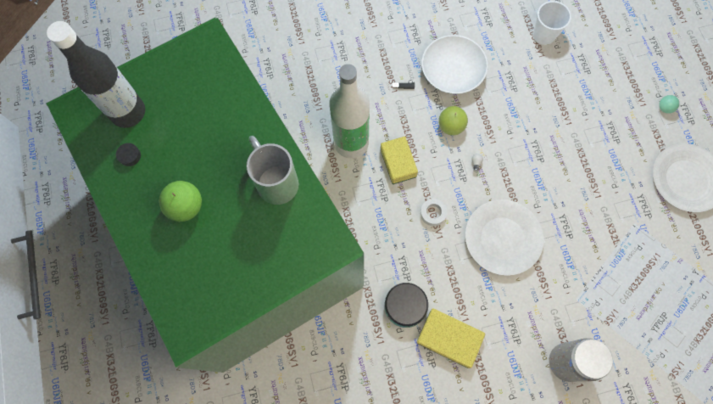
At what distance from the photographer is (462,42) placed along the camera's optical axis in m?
1.328

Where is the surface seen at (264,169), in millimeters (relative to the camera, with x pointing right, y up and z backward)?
(-144, 51, -933)

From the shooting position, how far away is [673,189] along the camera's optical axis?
1.244 meters

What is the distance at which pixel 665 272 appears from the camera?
1196mm

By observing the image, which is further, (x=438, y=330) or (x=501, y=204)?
(x=501, y=204)

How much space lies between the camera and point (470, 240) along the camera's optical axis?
1205mm

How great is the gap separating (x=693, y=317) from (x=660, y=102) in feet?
1.503

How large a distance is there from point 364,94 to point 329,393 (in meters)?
0.569

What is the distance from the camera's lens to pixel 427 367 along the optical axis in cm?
114.7

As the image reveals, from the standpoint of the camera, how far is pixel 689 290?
1.185 m

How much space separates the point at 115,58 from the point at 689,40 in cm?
131.3

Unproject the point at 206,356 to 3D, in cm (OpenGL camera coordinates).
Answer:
(-23.1, -23.9, -91.5)

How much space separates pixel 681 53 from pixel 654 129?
0.208 m

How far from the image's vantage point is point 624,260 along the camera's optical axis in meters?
1.204

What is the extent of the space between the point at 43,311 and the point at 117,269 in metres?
0.162

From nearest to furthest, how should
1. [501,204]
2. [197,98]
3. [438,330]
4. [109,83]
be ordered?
[109,83] < [197,98] < [438,330] < [501,204]

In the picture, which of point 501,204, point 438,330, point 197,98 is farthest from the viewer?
point 501,204

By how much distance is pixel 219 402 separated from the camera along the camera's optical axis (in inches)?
44.56

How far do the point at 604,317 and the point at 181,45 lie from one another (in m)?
0.945

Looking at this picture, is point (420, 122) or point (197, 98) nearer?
point (197, 98)

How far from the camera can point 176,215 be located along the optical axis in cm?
87.8

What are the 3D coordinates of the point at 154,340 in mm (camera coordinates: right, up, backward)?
(-397, -273, -1168)
